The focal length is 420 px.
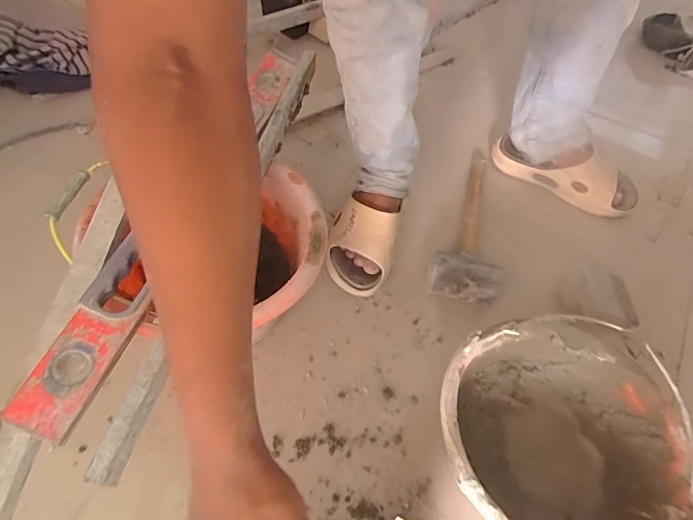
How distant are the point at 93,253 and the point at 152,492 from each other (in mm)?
307

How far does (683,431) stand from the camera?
0.45 meters

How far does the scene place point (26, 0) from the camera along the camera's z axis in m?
1.06

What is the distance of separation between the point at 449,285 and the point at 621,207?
382mm

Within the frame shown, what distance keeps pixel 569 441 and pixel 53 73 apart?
116.2 cm

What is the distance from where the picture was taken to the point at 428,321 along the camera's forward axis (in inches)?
26.38

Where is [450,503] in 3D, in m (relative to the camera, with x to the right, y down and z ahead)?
(0.128, 0.304, 0.539)

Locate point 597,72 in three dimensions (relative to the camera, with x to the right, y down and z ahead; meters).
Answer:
(0.362, -0.272, 0.643)

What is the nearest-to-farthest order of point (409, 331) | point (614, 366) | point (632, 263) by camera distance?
point (614, 366)
point (409, 331)
point (632, 263)

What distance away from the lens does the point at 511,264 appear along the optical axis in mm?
791

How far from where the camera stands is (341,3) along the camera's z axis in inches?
18.79

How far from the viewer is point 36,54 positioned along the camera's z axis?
843 millimetres

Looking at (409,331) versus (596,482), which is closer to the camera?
(596,482)

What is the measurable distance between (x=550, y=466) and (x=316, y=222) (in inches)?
15.66

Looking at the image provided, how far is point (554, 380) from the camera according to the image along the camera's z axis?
0.55 m

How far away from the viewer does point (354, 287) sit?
65.3cm

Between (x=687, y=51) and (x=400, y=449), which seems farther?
(x=687, y=51)

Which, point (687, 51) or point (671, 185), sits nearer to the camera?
point (671, 185)

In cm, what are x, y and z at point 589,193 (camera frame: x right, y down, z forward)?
(42.5, -11.7, 78.0)

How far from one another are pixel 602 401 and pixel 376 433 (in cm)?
27.5

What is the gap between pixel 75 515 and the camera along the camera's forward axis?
49.1 centimetres

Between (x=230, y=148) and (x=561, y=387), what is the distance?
0.50 metres

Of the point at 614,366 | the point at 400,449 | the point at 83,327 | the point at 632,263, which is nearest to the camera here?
the point at 83,327
